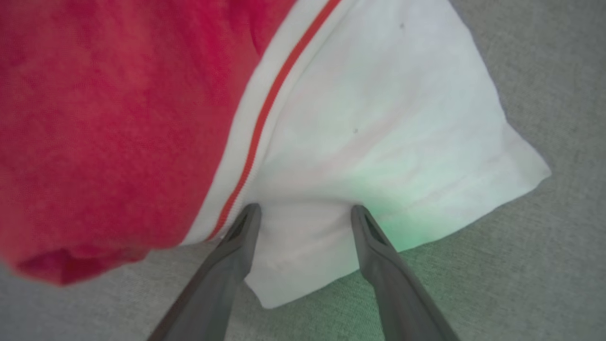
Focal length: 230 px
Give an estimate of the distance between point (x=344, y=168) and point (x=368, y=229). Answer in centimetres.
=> 2.5
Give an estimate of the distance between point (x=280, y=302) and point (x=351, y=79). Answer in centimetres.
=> 9.8
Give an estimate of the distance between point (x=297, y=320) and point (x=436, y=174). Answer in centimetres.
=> 8.6
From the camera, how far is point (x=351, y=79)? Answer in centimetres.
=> 9.7
